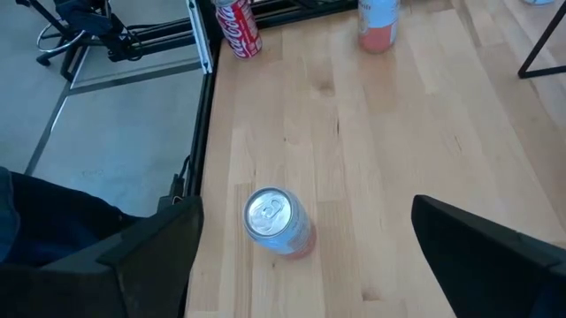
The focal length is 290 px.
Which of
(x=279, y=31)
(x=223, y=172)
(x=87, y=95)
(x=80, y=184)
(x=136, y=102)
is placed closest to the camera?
(x=223, y=172)

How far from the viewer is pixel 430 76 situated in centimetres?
47.1

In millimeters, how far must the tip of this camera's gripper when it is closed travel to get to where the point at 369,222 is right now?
303

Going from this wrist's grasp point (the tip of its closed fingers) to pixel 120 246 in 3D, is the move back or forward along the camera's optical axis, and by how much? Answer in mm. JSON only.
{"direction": "back", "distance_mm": 44}

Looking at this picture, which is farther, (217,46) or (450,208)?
(217,46)

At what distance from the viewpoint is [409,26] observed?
1.754 feet

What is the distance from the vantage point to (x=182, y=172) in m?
0.478

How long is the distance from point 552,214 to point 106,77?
8.179 feet

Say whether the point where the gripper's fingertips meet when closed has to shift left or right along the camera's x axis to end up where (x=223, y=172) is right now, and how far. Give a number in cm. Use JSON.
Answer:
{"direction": "left", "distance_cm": 10.8}

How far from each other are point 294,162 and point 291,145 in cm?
3.3

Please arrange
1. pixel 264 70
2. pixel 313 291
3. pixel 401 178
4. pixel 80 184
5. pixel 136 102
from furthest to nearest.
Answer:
pixel 136 102
pixel 80 184
pixel 264 70
pixel 401 178
pixel 313 291

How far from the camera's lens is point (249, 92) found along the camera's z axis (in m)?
0.553

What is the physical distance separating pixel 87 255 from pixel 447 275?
0.324ft

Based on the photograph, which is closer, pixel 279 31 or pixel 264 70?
pixel 264 70

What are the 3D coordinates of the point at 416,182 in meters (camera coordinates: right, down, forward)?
(0.186, 0.034, 0.395)

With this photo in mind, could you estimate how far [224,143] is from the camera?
509 mm

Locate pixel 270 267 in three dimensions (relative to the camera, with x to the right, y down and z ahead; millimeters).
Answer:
(-16, 148, 388)

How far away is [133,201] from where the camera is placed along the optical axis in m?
1.503

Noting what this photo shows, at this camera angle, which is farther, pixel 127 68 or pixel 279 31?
pixel 127 68

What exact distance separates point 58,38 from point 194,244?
10.543 feet

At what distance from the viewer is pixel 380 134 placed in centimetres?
44.2

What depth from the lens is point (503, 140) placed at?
1.288 ft

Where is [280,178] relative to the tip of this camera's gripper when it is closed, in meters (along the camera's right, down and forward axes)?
(-0.012, 0.014, 0.339)

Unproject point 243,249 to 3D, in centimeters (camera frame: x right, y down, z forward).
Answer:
(-5.5, 13.0, 40.9)

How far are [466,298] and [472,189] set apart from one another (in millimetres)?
351

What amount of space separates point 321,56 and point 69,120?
2092 millimetres

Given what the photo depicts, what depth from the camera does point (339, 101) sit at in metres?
0.492
